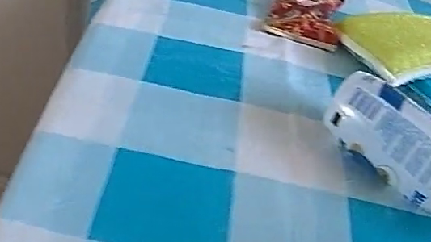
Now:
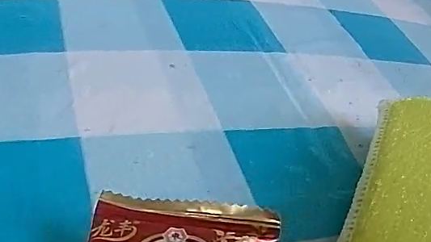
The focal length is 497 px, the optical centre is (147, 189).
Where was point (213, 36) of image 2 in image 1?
out of view
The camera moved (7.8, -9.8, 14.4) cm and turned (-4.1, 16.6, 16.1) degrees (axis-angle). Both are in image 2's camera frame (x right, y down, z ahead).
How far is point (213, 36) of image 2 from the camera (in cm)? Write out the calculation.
In image 1: out of view, so can't triangulate
Depth ~ 24.2 cm
